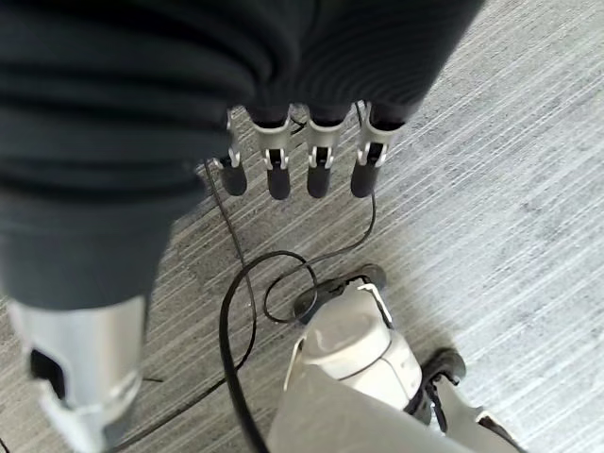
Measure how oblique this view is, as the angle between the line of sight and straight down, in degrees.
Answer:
2
